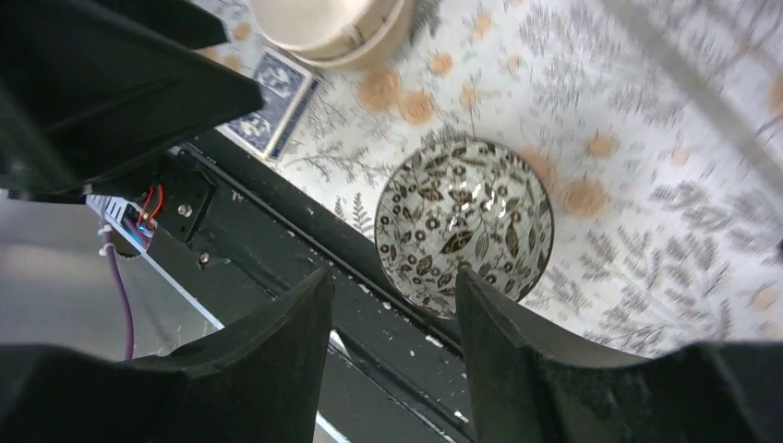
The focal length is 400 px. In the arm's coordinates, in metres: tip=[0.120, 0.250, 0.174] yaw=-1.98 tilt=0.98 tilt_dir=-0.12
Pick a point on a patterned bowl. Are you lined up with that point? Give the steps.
Patterned bowl: at (463, 216)
Where the gripper would land, going straight down: (482, 259)
Offset right in the picture ~ -0.013 m
Offset up in the picture ~ 0.033 m
Picture right, in the arm's axes = (cos(yaw), sin(yaw)) = (cos(-1.98), sin(-1.98)) = (-0.398, -0.917)
Picture up, in the arm's axes = (-sin(yaw), cos(yaw)) = (0.917, -0.398)
Move = offset right * picture right + offset up * picture up = -0.013 * (-0.398, -0.917) + 0.033 * (0.917, -0.398) = (0.035, -0.001) m
Target = tip + move = (0.120, 0.250) + (0.035, -0.001) = (0.155, 0.249) m
Length of the move = sqrt(0.035**2 + (-0.001)**2) = 0.035 m
Lined up (within 0.02 m)? 0.035 >= 0.02, so no
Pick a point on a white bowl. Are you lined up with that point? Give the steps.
White bowl: at (317, 28)
Where the gripper would land, going straight down: (482, 259)
Offset right in the picture ~ -0.093 m
Offset up in the picture ~ 0.159 m
Picture right, in the arm's axes = (cos(yaw), sin(yaw)) = (cos(-1.98), sin(-1.98)) = (-0.398, -0.917)
Picture up, in the arm's axes = (-sin(yaw), cos(yaw)) = (0.917, -0.398)
Move = offset right * picture right + offset up * picture up = -0.093 * (-0.398, -0.917) + 0.159 * (0.917, -0.398) = (0.183, 0.022) m
Target = tip + move = (0.120, 0.250) + (0.183, 0.022) = (0.303, 0.272) m
Length of the move = sqrt(0.183**2 + 0.022**2) = 0.184 m
Lined up (within 0.02 m)? 0.184 >= 0.02, so no
